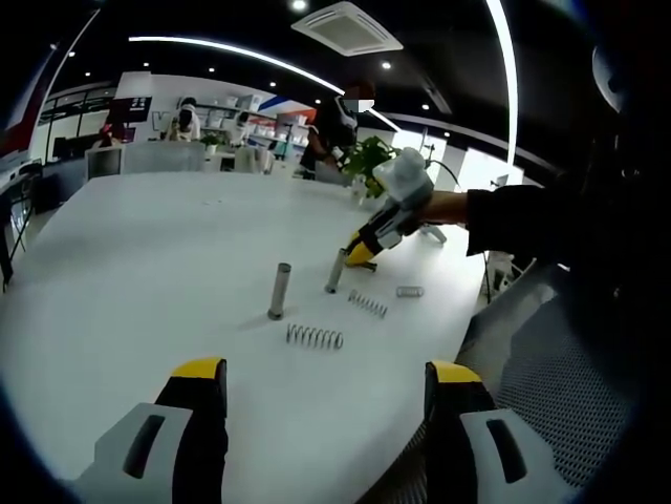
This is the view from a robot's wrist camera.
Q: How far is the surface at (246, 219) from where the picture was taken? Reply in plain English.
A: Around 17.5 inches.
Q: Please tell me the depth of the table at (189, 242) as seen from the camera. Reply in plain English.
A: Somewhere near 11.5 inches.
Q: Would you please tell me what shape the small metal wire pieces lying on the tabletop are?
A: They are coiled into a helix, like a corkscrew.
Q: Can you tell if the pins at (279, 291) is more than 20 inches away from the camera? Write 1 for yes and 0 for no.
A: 0
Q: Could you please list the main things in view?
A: There are metal springs, upright metal pins, a white table, gripper fingers, a green plant, a mesh chair and some people in the background.
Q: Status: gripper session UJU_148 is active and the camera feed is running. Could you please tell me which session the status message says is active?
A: UJU_148
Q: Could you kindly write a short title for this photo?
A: Small Metal Parts on a Workbench in a Busy Office.
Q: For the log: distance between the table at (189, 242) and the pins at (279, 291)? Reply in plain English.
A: It comes to 8.2 inches.
